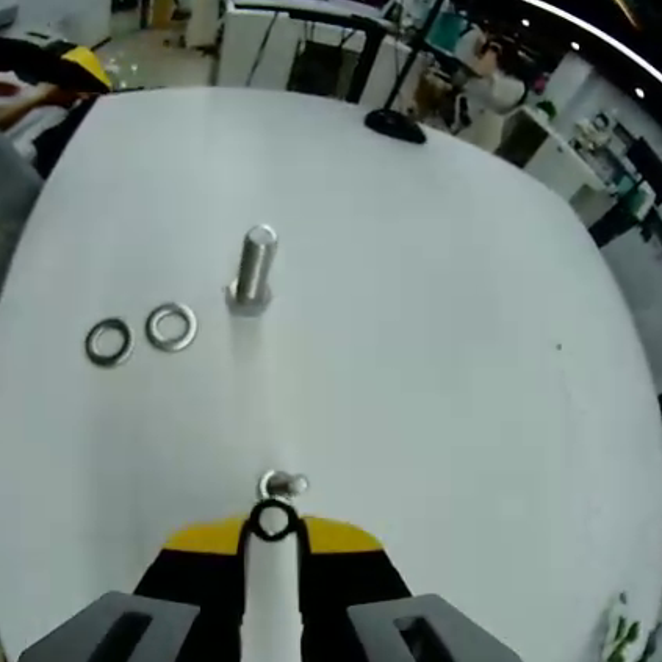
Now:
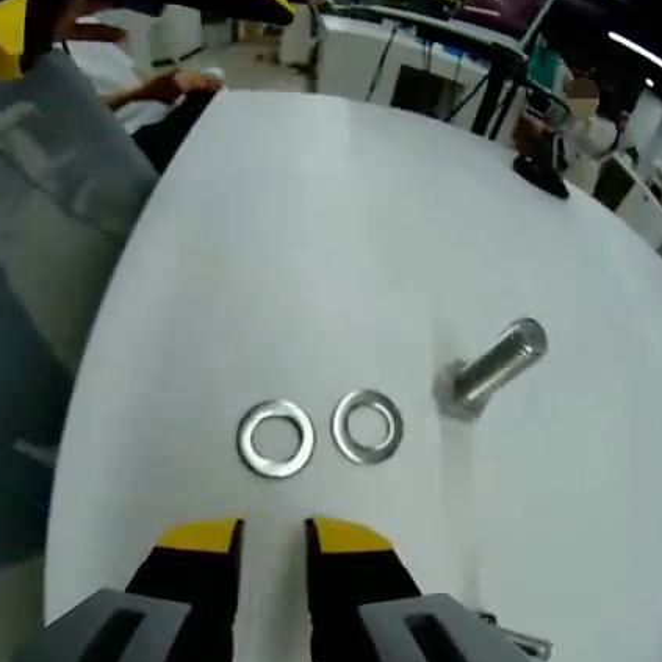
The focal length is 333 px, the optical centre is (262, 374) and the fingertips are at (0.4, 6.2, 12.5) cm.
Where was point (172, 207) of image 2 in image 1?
[54, 212]
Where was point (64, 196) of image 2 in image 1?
out of view
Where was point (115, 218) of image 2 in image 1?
[15, 222]
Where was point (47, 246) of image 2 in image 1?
out of view
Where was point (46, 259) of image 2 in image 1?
out of view
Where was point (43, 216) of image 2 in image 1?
out of view
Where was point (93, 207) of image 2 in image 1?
[1, 211]
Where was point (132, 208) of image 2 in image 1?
[23, 217]
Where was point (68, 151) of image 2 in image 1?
out of view
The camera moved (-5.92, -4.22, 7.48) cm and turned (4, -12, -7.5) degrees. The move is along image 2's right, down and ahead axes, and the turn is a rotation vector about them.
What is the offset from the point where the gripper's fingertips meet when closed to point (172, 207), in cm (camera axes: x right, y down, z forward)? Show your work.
Match in image 1: (54, 212)
Lens distortion: too large to triangulate
Depth ≈ 21.8 cm
Right of the camera ≈ -6.6 cm
Down from the camera ≈ -12.4 cm
From the fingertips = (right, down, depth) − fingertips = (-6.6, -12.4, 21.8) − (0.4, 6.2, 12.5) = (-7.0, -18.6, 9.3) cm
Between the fingers? no
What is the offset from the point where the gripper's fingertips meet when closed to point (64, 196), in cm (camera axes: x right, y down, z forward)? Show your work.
Match in image 1: out of view, so can't triangulate
Depth ≈ 18.5 cm
Right of the camera ≈ -14.4 cm
Down from the camera ≈ -13.0 cm
From the fingertips = (right, down, depth) − fingertips = (-14.4, -13.0, 18.5) − (0.4, 6.2, 12.5) = (-14.8, -19.2, 6.0) cm
Between the fingers? no
